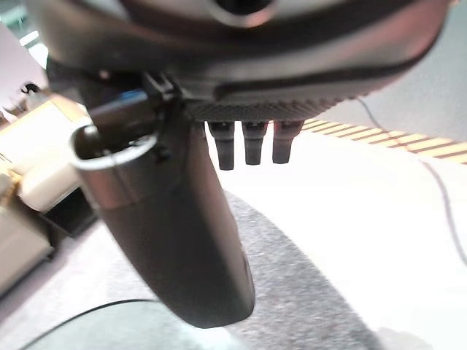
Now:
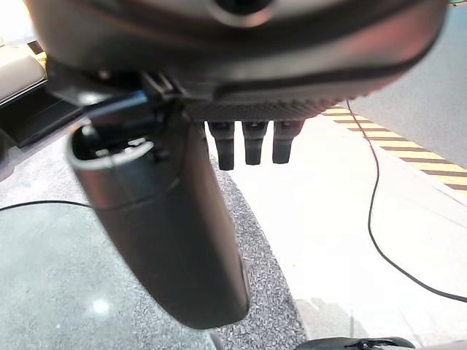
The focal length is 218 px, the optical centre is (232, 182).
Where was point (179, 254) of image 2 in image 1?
on the gripper
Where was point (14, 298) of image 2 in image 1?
out of view
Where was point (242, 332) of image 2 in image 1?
out of view
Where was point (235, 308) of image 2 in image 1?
on the gripper
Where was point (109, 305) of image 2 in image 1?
out of view
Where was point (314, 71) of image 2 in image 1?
on the gripper
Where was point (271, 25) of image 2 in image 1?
on the gripper
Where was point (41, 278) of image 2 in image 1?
out of view
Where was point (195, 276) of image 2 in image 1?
on the gripper
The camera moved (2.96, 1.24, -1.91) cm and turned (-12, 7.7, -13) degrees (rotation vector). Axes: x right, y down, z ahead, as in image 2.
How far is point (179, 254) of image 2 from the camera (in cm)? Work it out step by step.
Match in image 1: it moves with the camera, so can't triangulate
Depth by eye ≈ 6.4 cm
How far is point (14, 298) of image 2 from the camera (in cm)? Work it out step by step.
Match in image 1: out of view, so can't triangulate
Depth by eye ≈ 56.2 cm
